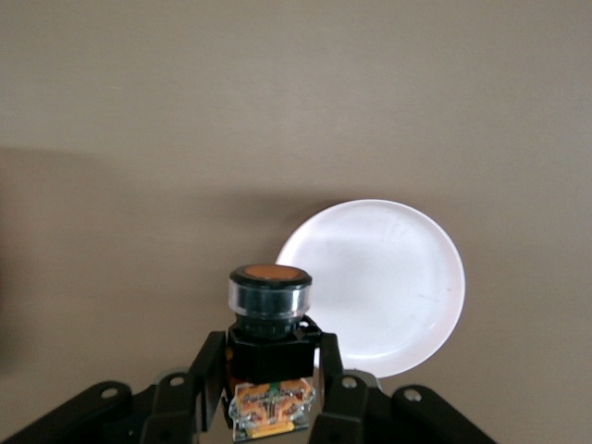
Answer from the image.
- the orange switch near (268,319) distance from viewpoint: 137mm
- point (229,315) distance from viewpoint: 376mm
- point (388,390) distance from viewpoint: 387mm
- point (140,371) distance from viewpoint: 392mm
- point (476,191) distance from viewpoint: 340mm
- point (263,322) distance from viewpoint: 138mm
